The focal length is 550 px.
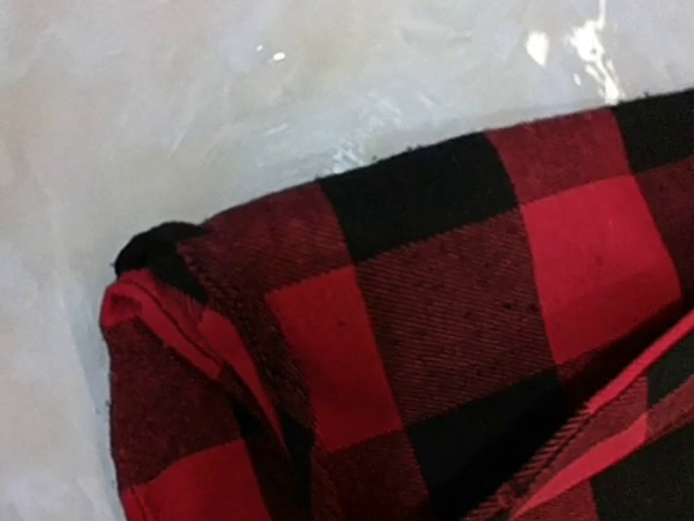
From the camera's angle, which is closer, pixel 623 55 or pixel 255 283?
pixel 255 283

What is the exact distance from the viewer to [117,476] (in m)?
0.112

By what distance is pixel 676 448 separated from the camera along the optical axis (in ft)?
0.409

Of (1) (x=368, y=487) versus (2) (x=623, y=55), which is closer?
(1) (x=368, y=487)

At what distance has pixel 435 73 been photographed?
0.434ft

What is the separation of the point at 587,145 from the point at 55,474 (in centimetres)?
15.5

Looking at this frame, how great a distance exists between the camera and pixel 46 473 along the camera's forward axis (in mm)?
120

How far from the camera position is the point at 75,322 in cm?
12.3

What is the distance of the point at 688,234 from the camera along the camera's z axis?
0.125 meters

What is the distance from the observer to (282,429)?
11.0 centimetres

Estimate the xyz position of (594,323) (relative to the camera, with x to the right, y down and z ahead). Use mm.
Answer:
(59, 15, 122)

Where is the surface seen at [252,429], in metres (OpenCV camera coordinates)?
(-0.022, 0.038, 0.121)

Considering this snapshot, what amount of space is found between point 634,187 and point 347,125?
0.073m

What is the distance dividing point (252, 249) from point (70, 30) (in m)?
0.085

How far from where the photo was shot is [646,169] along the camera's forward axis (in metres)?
0.127

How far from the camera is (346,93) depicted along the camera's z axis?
0.130 metres

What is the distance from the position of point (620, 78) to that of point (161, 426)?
0.147 meters

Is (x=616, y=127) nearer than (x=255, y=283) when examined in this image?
No

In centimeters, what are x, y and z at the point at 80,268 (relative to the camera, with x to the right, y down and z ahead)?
(-6.5, 0.2, 12.4)

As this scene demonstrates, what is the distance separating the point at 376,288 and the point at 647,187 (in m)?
0.076

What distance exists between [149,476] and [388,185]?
0.083 m
